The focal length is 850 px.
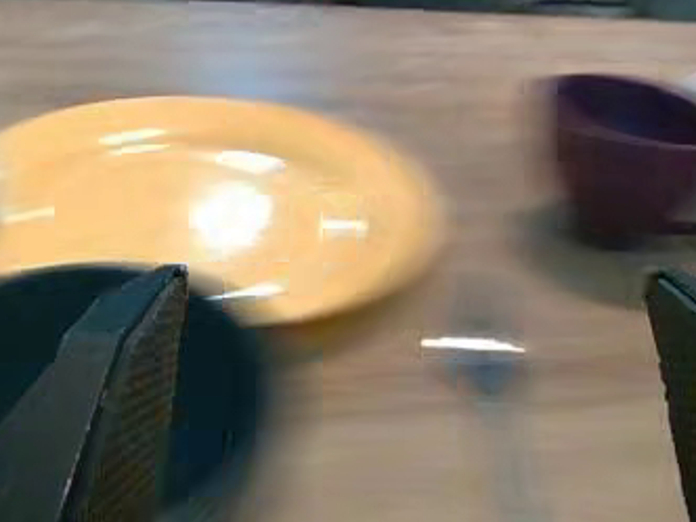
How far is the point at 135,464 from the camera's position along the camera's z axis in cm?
8.3

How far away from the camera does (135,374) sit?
83 millimetres

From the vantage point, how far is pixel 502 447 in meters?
0.263

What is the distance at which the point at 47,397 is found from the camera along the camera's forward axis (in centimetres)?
7.9

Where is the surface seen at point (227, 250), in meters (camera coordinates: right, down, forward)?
(-0.048, -0.004, 0.336)

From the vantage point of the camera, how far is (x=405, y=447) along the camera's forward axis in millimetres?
259

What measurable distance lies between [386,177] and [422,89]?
0.578ft

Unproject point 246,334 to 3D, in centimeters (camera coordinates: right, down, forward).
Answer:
(-2.5, 1.8, 21.4)

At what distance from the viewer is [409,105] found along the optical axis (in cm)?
51.6

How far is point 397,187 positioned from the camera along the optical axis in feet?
1.263

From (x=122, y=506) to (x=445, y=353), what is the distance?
227 millimetres

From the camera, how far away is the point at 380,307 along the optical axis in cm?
32.1

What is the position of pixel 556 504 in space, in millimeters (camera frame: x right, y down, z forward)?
(58, 68, 248)

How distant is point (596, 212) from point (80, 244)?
0.714ft

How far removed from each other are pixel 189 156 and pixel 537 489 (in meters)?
0.237

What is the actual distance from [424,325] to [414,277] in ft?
0.111

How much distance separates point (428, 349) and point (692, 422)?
206 mm

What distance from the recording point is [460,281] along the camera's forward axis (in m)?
0.342
